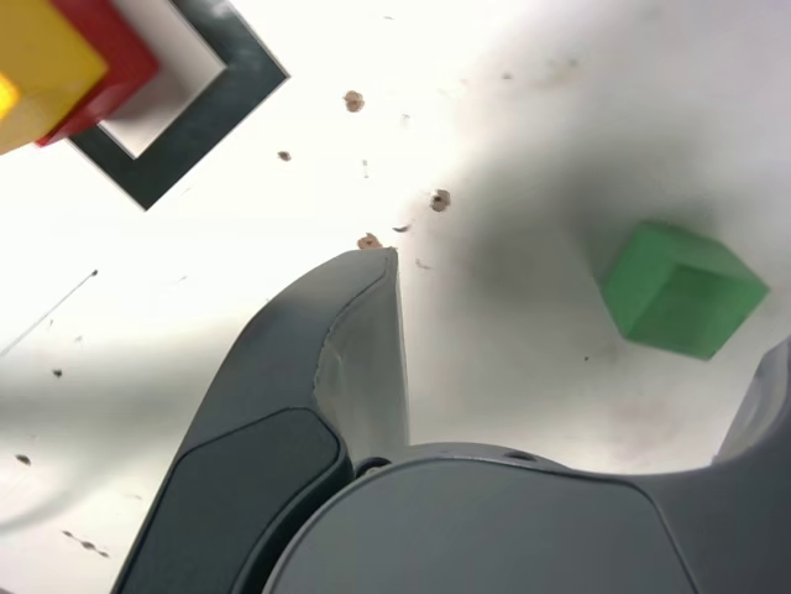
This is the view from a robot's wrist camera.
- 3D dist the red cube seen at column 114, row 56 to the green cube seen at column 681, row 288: 22.7 centimeters.
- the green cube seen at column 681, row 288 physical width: 5.7 centimeters.
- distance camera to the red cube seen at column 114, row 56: 16.8 centimeters.
